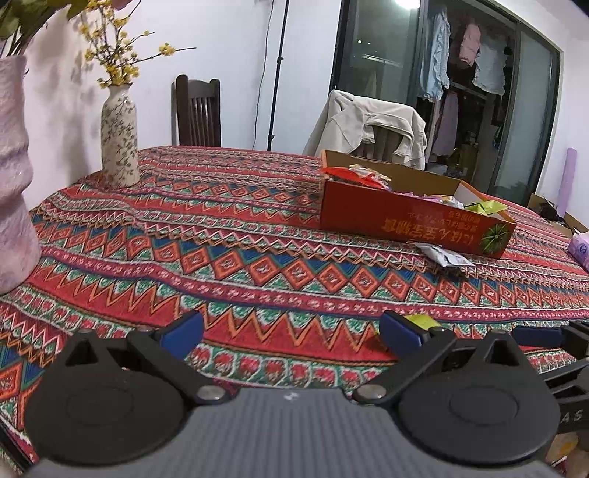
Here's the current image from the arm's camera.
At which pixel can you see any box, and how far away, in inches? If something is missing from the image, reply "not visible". (412, 217), 13.8 inches
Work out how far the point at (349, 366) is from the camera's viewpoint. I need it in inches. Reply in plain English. The distance from the camera to the point at (349, 366) is 7.5 inches.
